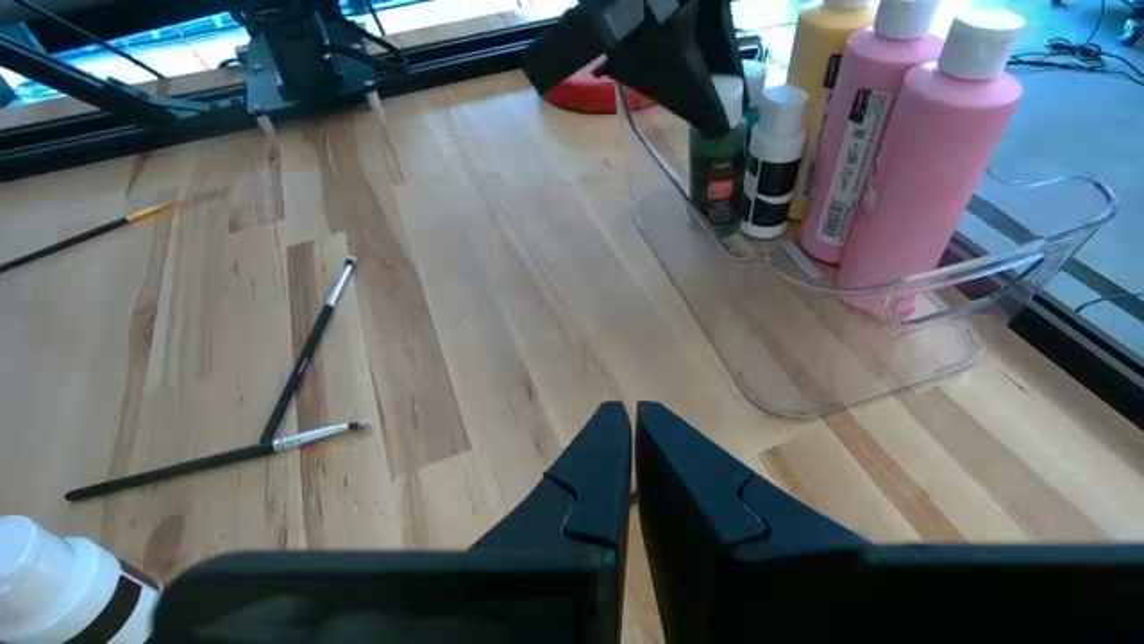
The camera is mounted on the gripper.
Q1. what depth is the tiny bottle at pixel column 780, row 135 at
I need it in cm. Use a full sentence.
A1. The distance between the lens and the tiny bottle at pixel column 780, row 135 is 35.9 centimeters.

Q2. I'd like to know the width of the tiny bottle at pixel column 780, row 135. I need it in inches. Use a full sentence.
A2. The tiny bottle at pixel column 780, row 135 measures 1.3 inches across.

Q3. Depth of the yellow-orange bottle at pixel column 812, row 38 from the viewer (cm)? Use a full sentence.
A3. The camera is separated from the yellow-orange bottle at pixel column 812, row 38 by 34.0 centimeters.

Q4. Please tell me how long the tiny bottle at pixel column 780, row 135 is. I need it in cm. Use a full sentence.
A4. End to end, the tiny bottle at pixel column 780, row 135 spans about 10.2 centimeters.

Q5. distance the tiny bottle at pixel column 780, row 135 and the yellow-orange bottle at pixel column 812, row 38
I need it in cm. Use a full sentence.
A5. The straight-line distance between the tiny bottle at pixel column 780, row 135 and the yellow-orange bottle at pixel column 812, row 38 is 5.7 centimeters.

